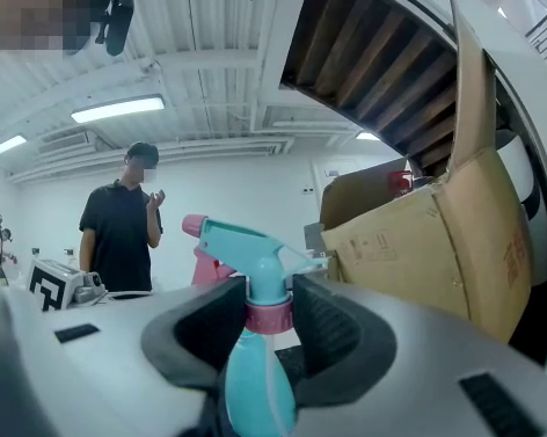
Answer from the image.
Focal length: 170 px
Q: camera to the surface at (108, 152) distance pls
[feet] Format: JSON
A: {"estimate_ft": 6.4}
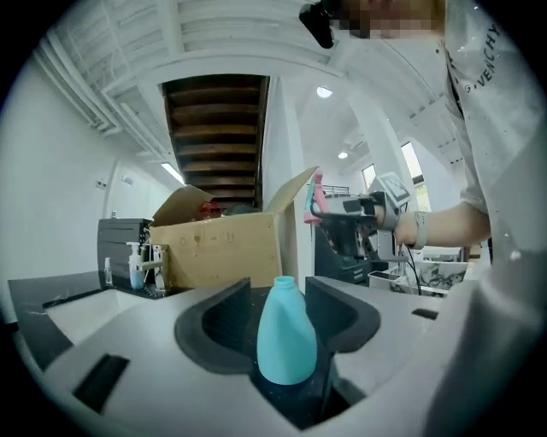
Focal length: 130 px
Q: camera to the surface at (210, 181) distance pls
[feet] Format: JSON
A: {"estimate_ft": 6.6}
